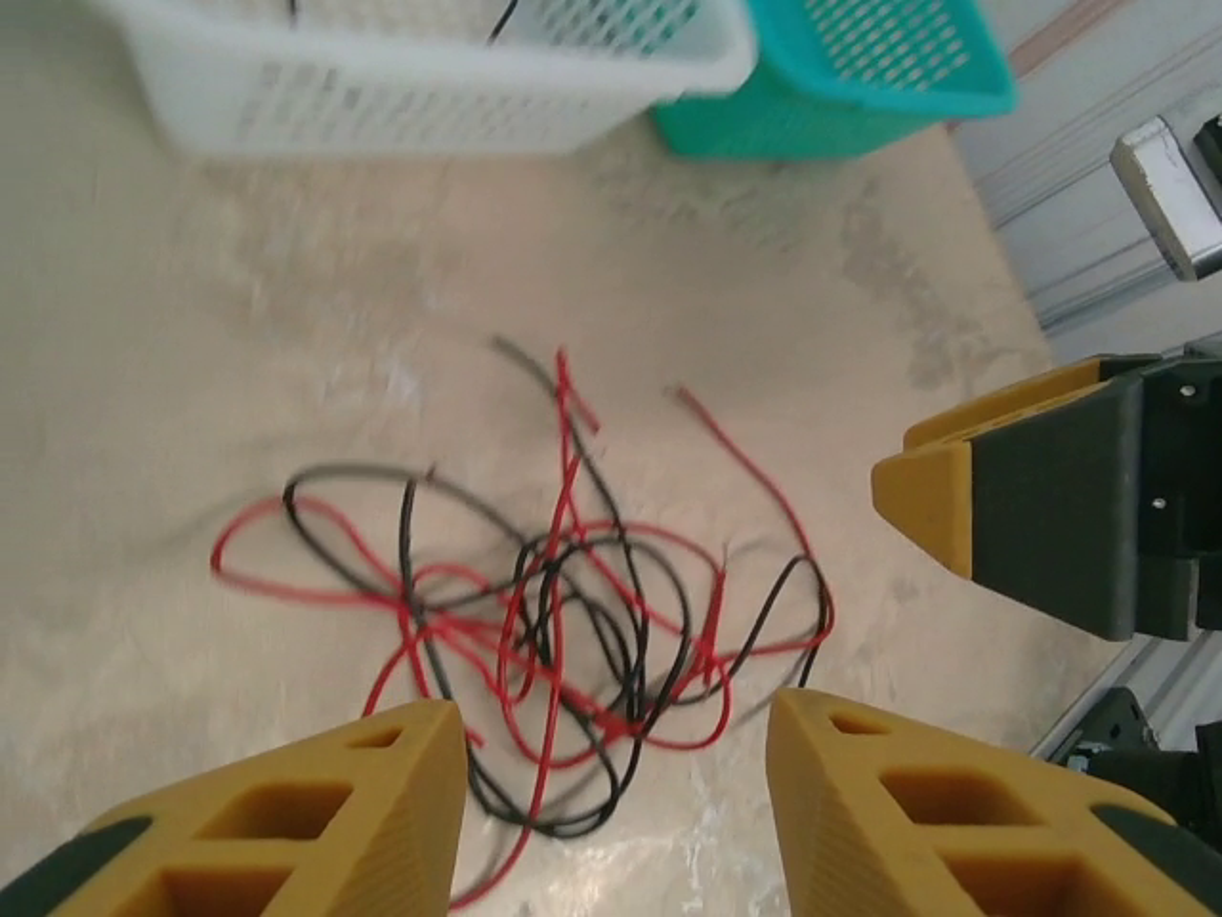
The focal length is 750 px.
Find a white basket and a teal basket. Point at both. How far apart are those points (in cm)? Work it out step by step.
White basket: pixel (249, 77), depth ≈ 22.2 cm
Teal basket: pixel (829, 100), depth ≈ 35.9 cm
Difference in the image plane ≈ 22.4 cm
Depth difference = 35.9 - 22.2 = 13.7 cm
Total distance = sqrt(difference in the image plane^2 + depth difference^2) = sqrt(22.4^2 + 13.7^2) = 26.3 cm
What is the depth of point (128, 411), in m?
0.249
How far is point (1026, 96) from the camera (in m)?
0.666
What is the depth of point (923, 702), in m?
0.413
